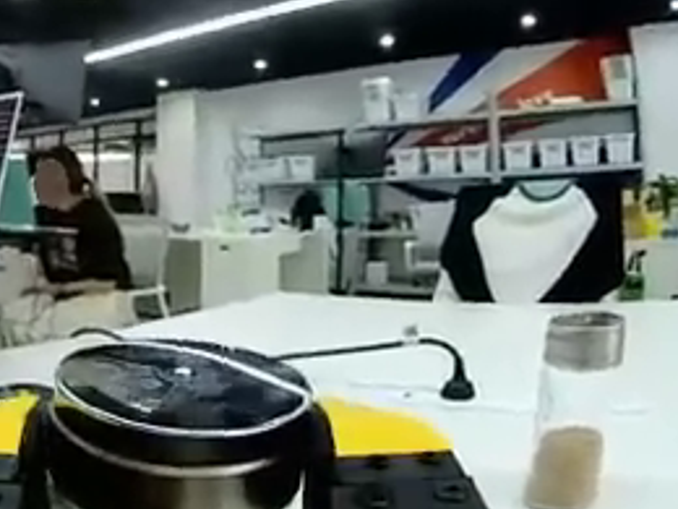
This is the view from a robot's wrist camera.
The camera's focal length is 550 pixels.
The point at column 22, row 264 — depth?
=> 1.94 m
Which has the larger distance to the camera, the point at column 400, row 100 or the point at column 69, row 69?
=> The point at column 400, row 100
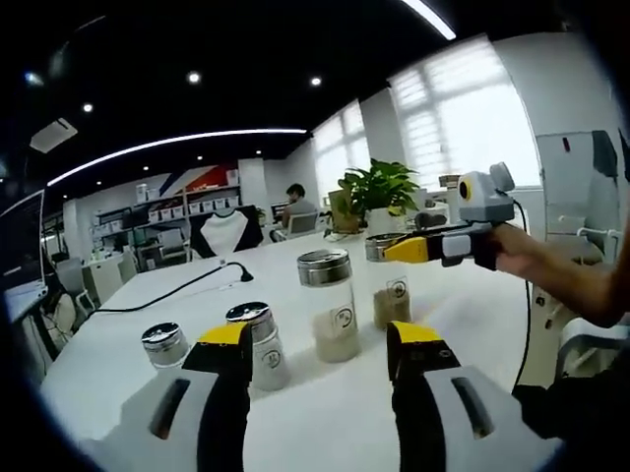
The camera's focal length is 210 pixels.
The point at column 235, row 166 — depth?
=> 4.84 m
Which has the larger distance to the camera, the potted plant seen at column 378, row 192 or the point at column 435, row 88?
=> The point at column 435, row 88
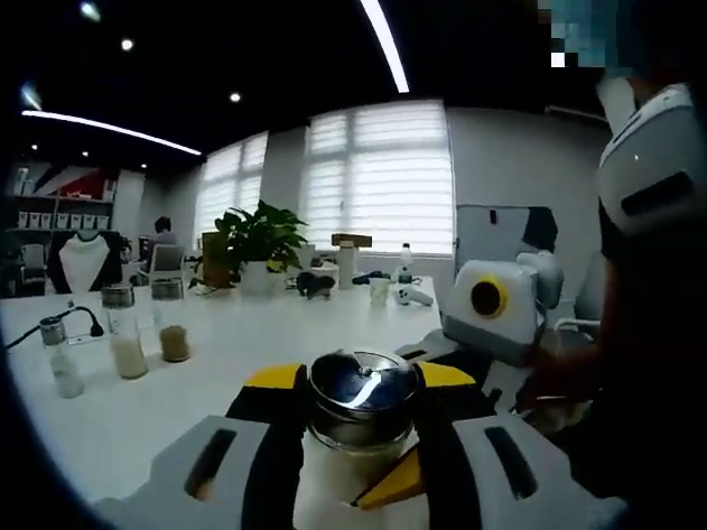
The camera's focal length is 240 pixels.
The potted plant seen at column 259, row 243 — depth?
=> 0.82 m
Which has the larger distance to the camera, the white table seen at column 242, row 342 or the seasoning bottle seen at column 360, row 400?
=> The white table
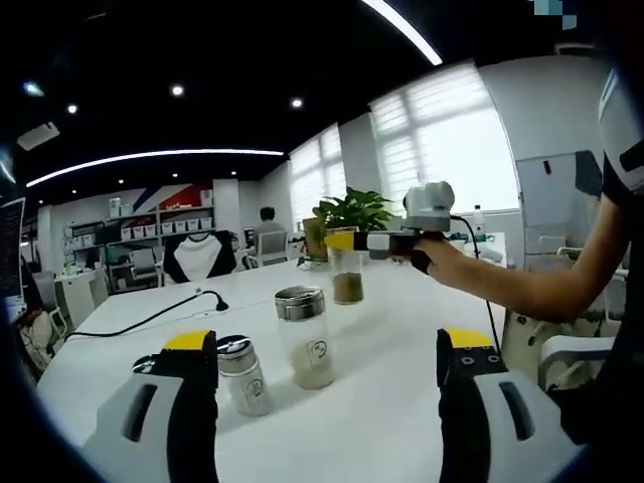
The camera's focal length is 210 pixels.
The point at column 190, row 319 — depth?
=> 0.43 m
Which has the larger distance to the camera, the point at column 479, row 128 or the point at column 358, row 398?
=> The point at column 479, row 128
